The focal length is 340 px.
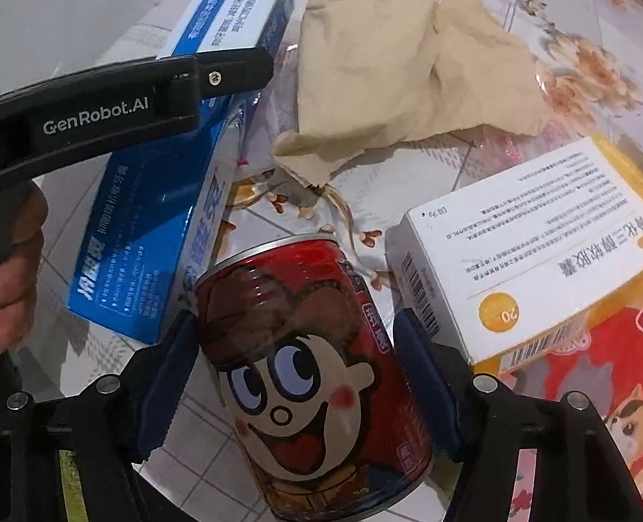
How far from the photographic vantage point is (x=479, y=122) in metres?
0.156

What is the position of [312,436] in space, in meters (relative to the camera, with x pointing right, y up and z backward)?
(-0.002, -0.049, -0.087)

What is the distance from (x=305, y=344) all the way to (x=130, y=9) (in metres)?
0.314

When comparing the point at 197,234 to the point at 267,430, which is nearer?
the point at 267,430

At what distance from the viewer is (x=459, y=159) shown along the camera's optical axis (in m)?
0.150

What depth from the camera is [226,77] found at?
0.098m

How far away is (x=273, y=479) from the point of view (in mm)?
90

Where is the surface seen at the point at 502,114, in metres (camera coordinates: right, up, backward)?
(0.101, 0.078, -0.157)

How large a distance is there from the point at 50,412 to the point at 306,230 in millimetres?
117

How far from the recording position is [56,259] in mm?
148

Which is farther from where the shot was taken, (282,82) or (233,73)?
(282,82)

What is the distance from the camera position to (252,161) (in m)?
0.156

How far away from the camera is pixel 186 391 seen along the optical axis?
0.418ft

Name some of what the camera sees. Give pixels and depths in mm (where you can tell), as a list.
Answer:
- crumpled beige paper towel (413, 66)
- white-and-yellow medicine carton (547, 255)
- red cartoon-face drink can (313, 377): 90 mm

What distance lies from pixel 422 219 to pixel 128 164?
0.364 feet

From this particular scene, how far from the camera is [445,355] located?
0.089 meters

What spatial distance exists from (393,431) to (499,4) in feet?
0.982

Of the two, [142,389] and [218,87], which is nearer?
[142,389]
